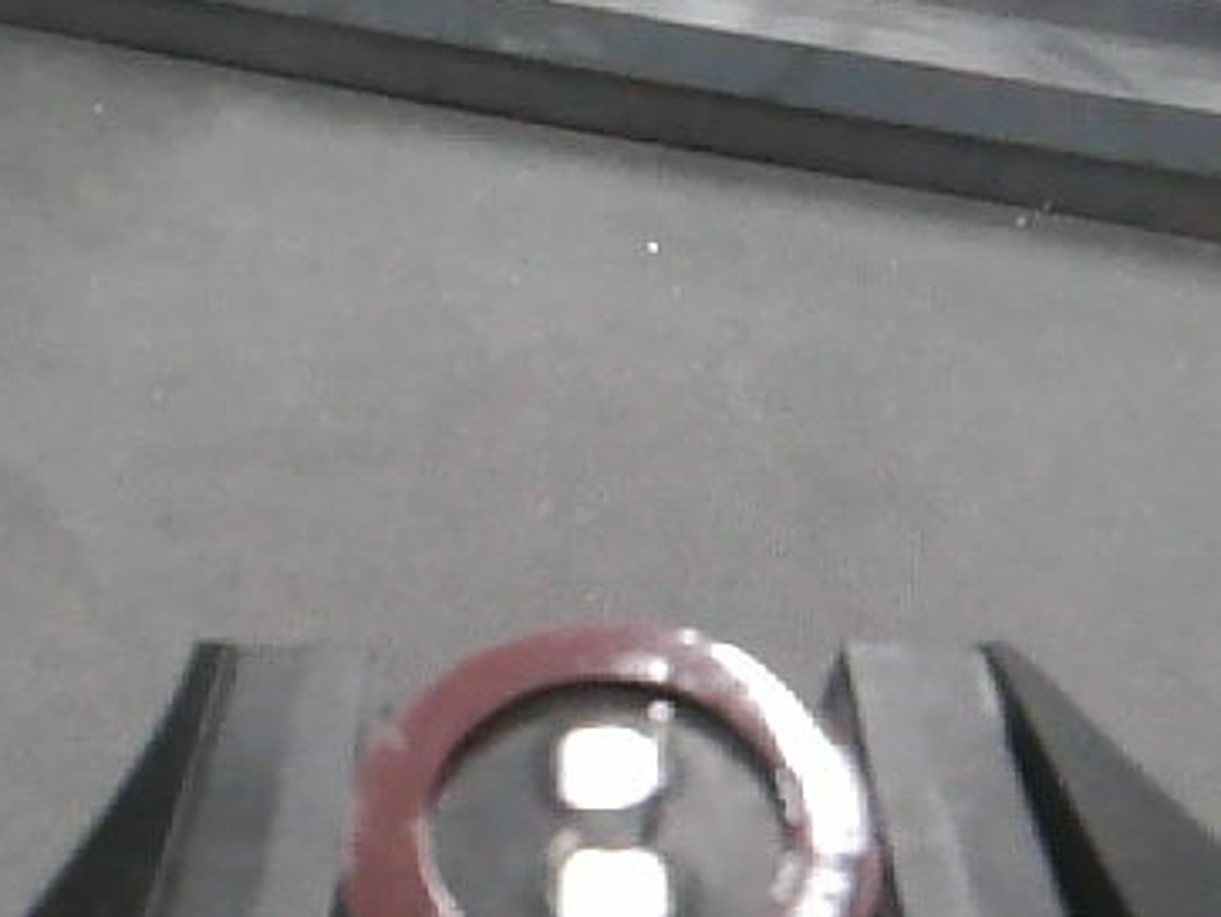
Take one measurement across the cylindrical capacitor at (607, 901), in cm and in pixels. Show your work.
Real size ≈ 2.7 cm
Opposite edges: (345, 901), (875, 901)
Size in pixels = 875 - 345 = 530 px
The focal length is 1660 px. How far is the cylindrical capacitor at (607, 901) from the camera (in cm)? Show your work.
Distance from the camera = focal length × real size / size in pixels = 1660 × 2.7 / 530 = 8.5 cm
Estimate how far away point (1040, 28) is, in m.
1.143
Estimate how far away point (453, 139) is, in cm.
91.6
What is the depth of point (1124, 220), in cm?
91.9
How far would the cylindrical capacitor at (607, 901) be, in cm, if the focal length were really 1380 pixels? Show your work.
Distance from the camera = focal length × real size / size in pixels = 1380 × 2.7 / 530 = 7.0 cm
